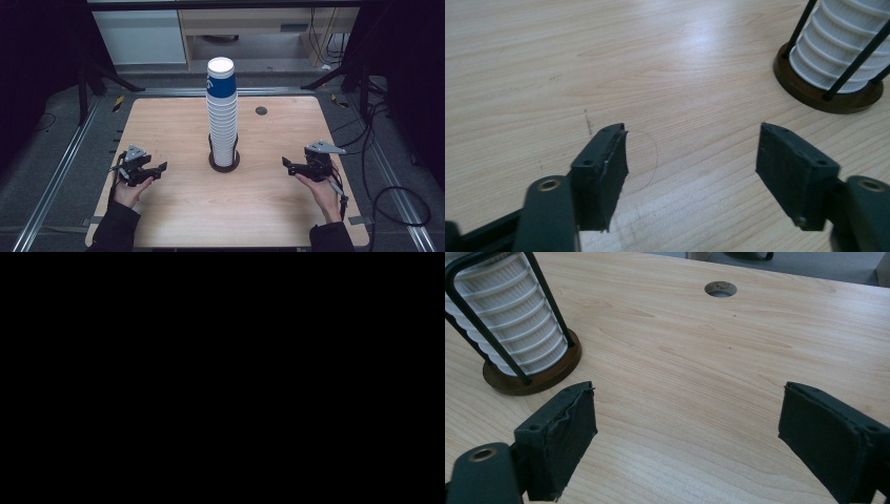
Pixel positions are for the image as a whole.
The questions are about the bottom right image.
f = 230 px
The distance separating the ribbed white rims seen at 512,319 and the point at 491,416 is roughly 10.0 centimeters.
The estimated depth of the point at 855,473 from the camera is 6.2 centimeters.
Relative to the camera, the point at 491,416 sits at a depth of 22.3 centimeters.
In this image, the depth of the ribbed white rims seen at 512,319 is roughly 19.6 centimeters.
